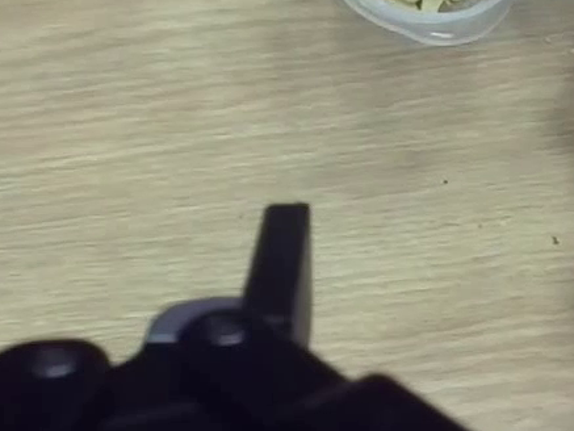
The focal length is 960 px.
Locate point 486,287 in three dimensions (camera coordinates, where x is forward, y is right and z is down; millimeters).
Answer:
(435, 91, 33)

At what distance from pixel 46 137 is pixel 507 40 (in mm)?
207

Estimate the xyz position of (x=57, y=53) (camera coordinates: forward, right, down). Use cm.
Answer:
(40.7, -9.4, -6.8)

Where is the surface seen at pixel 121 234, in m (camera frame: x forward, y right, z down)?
(0.411, -0.067, 0.007)

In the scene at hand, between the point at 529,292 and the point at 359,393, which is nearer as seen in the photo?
the point at 359,393

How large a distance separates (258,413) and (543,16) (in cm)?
37.4

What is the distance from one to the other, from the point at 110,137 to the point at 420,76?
5.40 inches

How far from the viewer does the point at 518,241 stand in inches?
17.22

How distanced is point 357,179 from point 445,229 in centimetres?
4.6

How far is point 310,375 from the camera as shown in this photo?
0.356 ft

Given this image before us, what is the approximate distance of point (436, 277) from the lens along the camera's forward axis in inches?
17.00

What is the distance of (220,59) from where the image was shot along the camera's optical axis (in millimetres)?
416

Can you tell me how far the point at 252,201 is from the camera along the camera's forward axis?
0.419 meters

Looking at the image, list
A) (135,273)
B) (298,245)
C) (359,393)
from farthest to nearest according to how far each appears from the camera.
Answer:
(135,273)
(298,245)
(359,393)

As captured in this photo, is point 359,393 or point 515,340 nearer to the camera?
point 359,393

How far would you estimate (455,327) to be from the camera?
0.433 meters

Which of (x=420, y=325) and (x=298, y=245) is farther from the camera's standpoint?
(x=420, y=325)

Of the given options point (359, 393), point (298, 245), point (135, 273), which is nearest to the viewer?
point (359, 393)

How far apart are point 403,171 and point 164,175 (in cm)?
10.4

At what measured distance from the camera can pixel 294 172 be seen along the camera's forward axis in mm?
422

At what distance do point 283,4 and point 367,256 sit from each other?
11.7 cm

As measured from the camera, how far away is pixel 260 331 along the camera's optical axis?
120 mm

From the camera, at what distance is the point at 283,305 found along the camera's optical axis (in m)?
0.128
